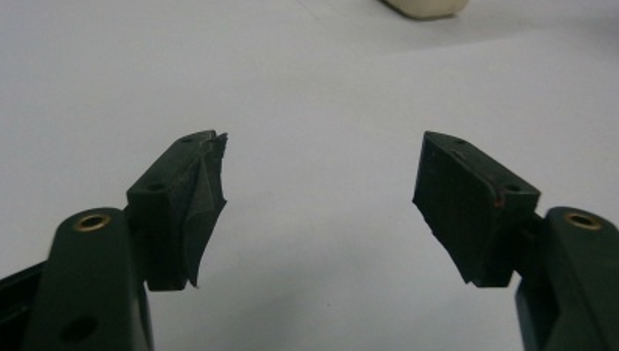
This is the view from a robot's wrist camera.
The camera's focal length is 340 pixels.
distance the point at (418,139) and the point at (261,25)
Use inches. 6.6 inches
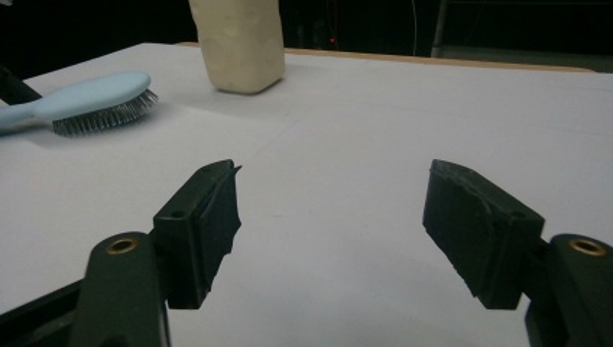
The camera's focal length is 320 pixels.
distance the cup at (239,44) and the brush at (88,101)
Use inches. 6.4 inches
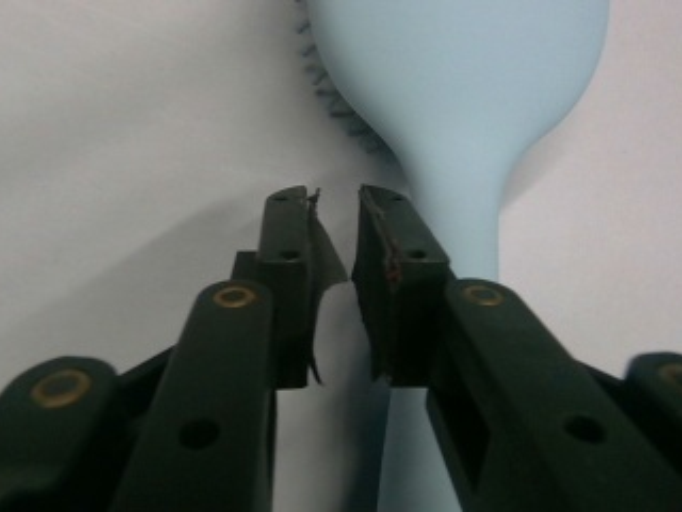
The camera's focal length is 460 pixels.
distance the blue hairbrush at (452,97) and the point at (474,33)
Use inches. 0.5 inches
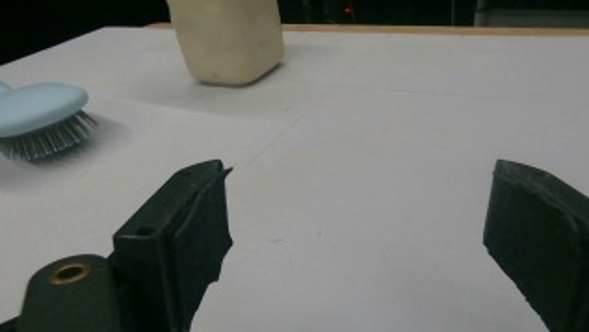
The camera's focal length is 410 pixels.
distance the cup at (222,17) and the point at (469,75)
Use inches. 8.4 inches
